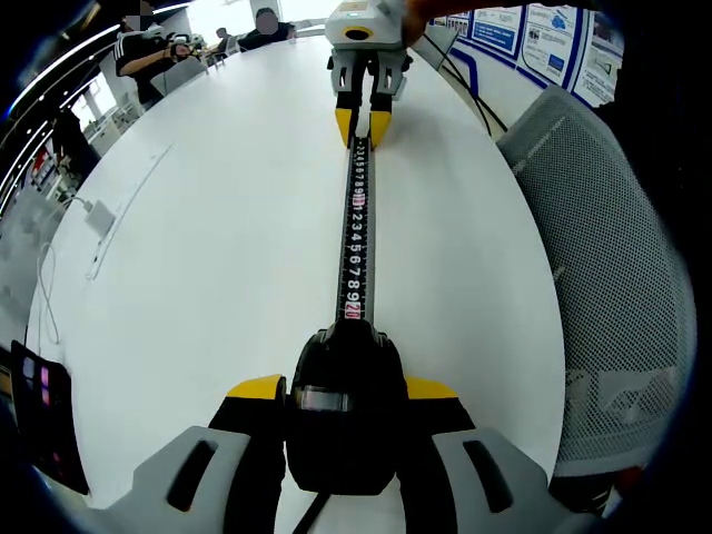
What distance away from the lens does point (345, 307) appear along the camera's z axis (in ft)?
0.561

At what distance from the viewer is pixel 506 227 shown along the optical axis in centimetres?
20.7

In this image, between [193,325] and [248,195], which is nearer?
[193,325]

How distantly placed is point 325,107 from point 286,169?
0.176 m

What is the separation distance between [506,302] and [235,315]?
232 millimetres

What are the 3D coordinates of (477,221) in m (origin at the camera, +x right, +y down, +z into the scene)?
(0.129, -0.050, 0.210)

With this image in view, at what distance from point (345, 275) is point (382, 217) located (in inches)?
2.75

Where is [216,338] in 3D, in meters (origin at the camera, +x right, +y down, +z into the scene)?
(-0.108, 0.054, 0.164)

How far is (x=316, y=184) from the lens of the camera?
0.766ft

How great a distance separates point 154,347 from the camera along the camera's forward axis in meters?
0.157

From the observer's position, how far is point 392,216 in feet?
0.697

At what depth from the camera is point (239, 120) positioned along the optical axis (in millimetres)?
328

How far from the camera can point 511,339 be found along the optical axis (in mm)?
160

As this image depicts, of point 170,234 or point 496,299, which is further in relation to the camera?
point 170,234

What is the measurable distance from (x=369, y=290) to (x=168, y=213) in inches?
10.68

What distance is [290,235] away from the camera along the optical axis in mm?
205

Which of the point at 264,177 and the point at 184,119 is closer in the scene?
the point at 264,177
